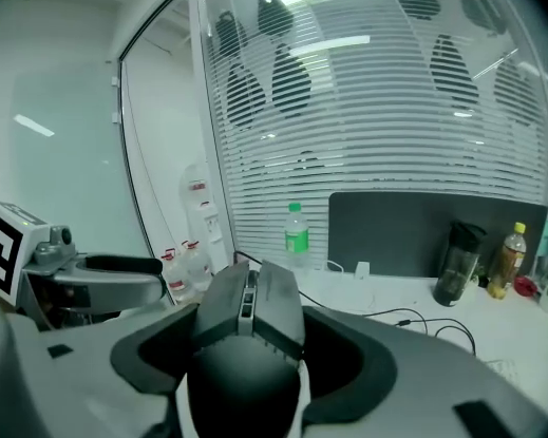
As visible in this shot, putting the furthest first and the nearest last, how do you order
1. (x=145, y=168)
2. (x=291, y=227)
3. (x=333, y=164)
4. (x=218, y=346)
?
(x=145, y=168)
(x=333, y=164)
(x=291, y=227)
(x=218, y=346)

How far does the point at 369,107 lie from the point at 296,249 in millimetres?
434

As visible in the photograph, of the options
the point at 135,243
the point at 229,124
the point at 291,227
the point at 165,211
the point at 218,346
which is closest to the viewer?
the point at 218,346

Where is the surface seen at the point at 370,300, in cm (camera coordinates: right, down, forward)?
(24.3, 19.6, 34.4)

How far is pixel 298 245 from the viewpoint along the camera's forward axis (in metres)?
0.388

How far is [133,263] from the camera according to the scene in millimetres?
149

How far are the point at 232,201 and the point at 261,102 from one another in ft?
1.193

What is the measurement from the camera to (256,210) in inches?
22.28

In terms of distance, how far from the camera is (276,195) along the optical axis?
1.725 ft

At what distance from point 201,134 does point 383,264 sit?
215.9 centimetres

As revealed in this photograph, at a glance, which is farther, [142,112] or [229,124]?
[142,112]

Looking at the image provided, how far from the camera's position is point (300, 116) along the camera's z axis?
43.9cm

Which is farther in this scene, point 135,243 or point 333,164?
point 135,243

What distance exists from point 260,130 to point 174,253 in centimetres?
137.8

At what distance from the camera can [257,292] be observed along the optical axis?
9.9cm

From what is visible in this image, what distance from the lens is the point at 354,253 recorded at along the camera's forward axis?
16.50 inches

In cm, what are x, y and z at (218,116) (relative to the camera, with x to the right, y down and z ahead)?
(-19.8, -38.7, 51.6)

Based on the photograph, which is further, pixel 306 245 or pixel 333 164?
pixel 333 164

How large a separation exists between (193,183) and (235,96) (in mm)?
1270

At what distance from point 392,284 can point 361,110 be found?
1.571 feet

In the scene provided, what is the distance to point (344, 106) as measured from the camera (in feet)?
1.274

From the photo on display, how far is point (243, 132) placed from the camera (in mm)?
515

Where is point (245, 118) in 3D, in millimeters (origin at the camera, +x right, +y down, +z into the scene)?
(-91, -352, 502)
